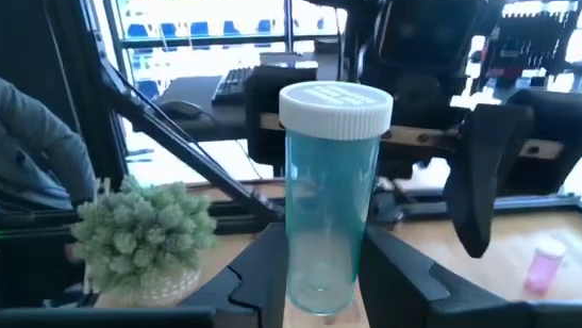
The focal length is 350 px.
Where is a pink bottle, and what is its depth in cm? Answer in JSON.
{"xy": [550, 251], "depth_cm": 38.8}
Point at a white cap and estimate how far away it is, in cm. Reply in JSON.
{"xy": [330, 110], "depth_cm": 7.3}
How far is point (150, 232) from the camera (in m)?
0.347
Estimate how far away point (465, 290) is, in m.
0.063
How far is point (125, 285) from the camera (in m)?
0.342
